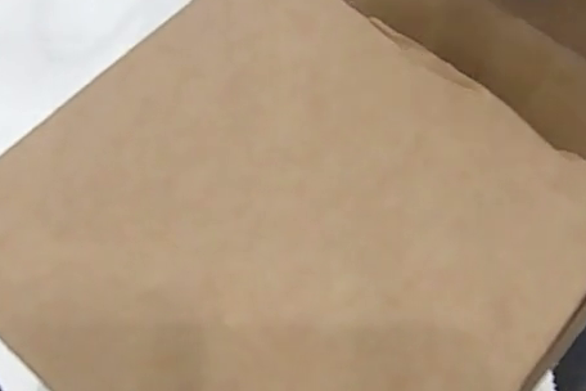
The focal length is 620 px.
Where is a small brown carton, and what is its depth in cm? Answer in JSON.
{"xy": [294, 272], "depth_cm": 8.8}
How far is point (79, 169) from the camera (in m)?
0.095
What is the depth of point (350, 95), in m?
0.101
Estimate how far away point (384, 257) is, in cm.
9.0
